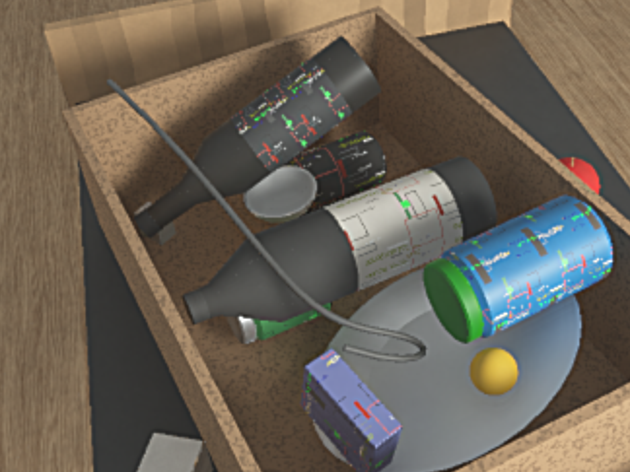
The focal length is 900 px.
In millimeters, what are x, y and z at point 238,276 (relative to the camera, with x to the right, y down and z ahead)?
(-70, 37, 827)

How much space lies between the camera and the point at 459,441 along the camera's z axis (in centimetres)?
73.7

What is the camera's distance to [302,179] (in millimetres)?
1025

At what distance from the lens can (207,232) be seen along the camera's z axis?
42.57 inches

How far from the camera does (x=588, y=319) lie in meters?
0.905

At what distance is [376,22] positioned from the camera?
110.2 centimetres

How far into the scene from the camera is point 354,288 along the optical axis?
862 mm

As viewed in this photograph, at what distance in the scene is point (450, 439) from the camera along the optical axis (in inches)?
29.31

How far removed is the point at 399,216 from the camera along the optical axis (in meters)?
0.857

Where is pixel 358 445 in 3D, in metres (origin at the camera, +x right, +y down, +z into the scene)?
(0.034, 0.165, 0.713)

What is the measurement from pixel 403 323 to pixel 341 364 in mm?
183
